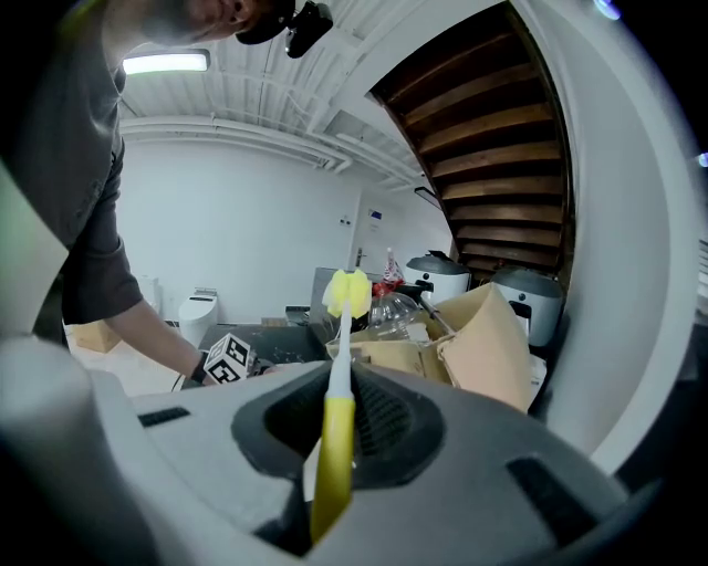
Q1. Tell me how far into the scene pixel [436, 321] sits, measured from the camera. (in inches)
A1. 23.2 in.

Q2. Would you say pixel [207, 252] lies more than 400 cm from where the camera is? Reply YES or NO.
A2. NO.

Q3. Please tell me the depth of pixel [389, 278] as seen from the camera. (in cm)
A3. 101.8 cm.

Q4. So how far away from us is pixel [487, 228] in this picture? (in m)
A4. 1.496 m.

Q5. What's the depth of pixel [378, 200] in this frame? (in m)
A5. 2.690 m.

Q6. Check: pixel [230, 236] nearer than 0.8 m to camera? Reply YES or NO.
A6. NO.

